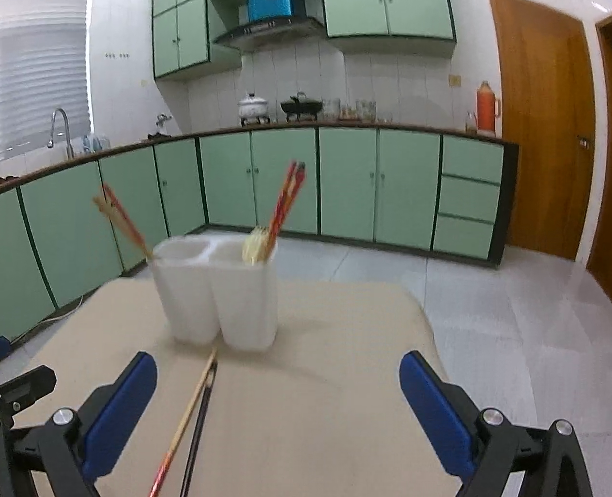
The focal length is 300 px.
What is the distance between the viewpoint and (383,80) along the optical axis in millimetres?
1861

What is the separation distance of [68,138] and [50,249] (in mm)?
822

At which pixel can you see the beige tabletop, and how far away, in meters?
(326, 440), 0.227 meters

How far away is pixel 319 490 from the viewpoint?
0.179 metres

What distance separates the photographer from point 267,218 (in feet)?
6.738

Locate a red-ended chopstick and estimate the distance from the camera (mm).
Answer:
(176, 440), 212 mm

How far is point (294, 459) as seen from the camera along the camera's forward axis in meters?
0.208

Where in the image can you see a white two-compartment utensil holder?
[219, 295]

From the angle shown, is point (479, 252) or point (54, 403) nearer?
point (54, 403)

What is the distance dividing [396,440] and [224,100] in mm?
2743

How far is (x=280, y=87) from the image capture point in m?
2.155

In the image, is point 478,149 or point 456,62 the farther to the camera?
point 456,62

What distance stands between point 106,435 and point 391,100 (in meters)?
2.270

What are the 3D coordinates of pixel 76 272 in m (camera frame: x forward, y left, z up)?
(1.227, 1.205, -0.103)

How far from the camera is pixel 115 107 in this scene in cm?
176.5

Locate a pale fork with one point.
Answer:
(256, 244)

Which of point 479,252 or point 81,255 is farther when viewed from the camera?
point 479,252

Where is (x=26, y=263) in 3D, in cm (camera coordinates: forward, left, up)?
(94.8, 132.3, -3.8)

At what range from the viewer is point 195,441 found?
21.6cm

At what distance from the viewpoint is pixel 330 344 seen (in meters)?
0.352

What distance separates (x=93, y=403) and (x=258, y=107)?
2.222 metres

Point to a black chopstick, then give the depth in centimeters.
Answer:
(190, 464), 19.2 centimeters
